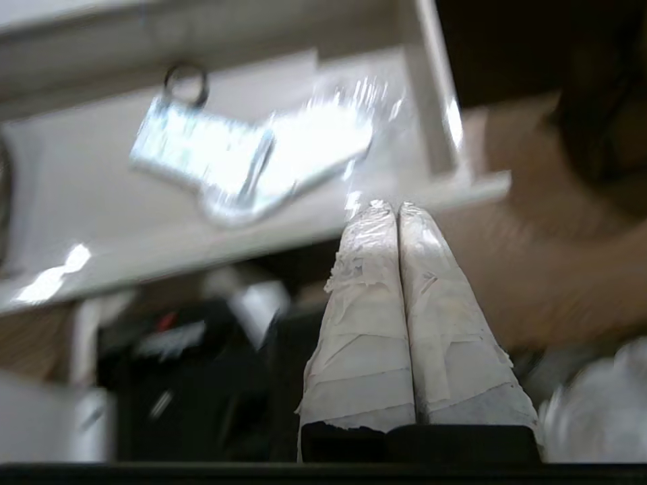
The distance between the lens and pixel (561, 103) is 105.4 cm.
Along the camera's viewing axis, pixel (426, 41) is 52.5 cm out.
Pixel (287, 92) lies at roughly 67.3 cm from the camera.
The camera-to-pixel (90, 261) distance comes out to 69.6 cm.
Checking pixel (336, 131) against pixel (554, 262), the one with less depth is pixel (336, 131).
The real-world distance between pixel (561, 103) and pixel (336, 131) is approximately 75.0 cm.
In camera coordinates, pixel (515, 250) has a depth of 107.7 cm.
